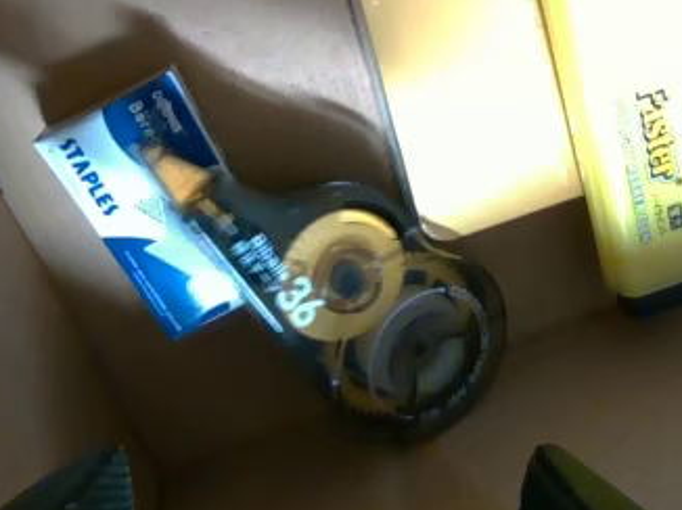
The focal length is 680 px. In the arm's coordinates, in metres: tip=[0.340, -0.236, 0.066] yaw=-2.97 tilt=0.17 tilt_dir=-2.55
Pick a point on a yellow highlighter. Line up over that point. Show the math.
Yellow highlighter: pixel (634, 113)
Spot straight below the gripper: (279, 319)
Gap right in the image ≈ 0.070 m
Gap up in the image ≈ 0.042 m
Image right, in the arm's axes = (cos(yaw), sin(yaw)) = (cos(-2.97), sin(-2.97)) = (-0.985, -0.171)
Image up, in the arm's axes = (-sin(yaw), cos(yaw)) = (0.171, -0.985)
Move = gap right * image right + gap up * image up = 0.070 * (-0.985, -0.171) + 0.042 * (0.171, -0.985) = (-0.062, -0.053) m
Goal = tip + move = (0.340, -0.236) + (-0.062, -0.053) = (0.278, -0.289) m
Length of the move = sqrt((-0.062)^2 + (-0.053)^2) = 0.082 m
Already lined up (within 0.02 m)? 0.082 >= 0.02, so no
